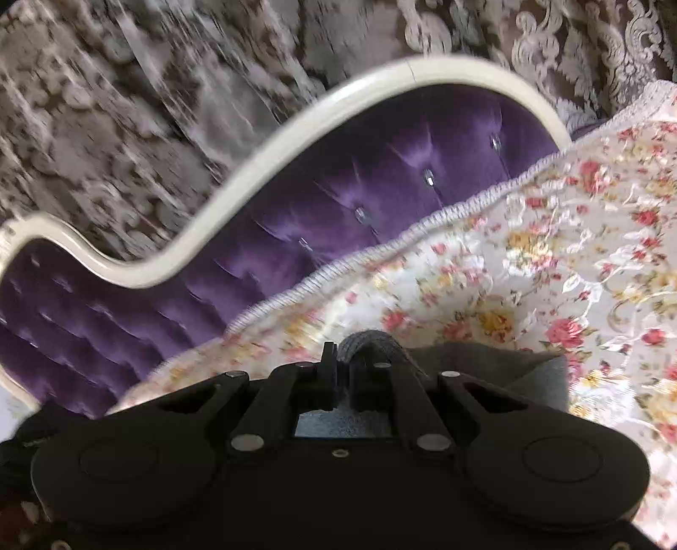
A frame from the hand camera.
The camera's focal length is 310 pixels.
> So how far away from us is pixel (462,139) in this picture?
Approximately 32.0 centimeters.
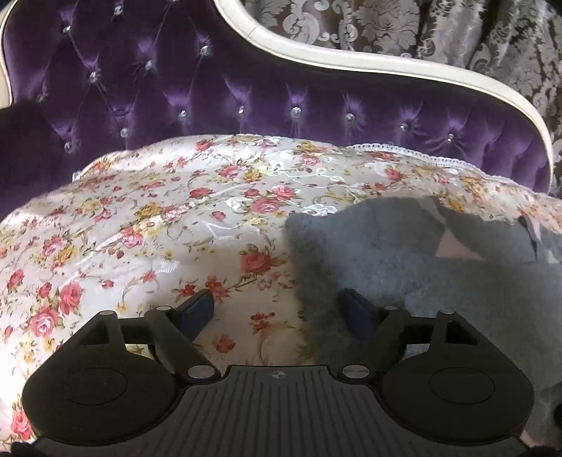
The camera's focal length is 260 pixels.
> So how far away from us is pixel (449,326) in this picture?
Approximately 7.7 centimeters.
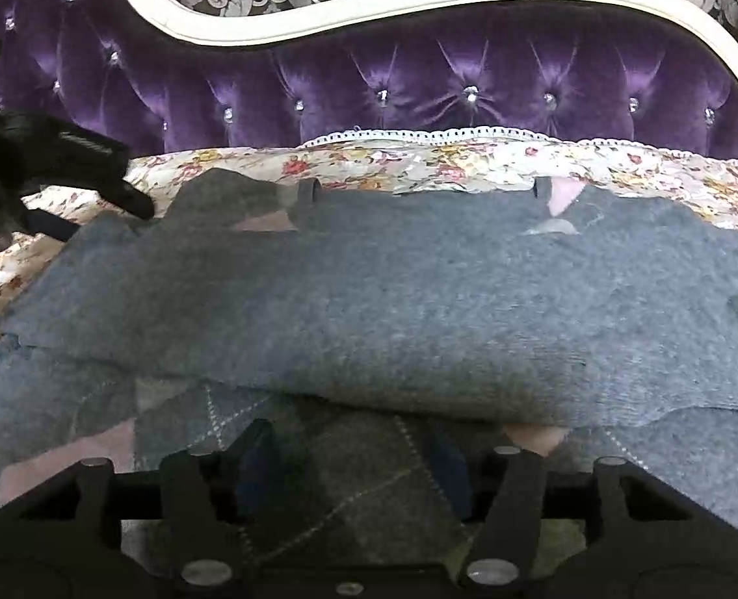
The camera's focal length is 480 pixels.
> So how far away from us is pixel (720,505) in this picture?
Approximately 10.3 centimeters.
